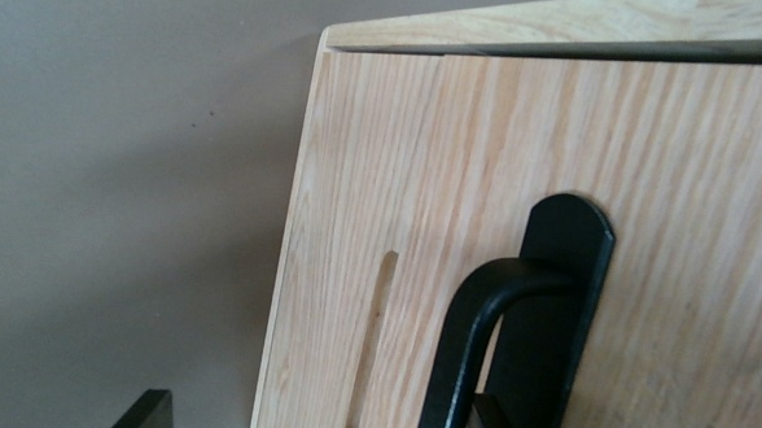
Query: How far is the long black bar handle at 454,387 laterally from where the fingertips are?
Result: 1.6 inches to the right
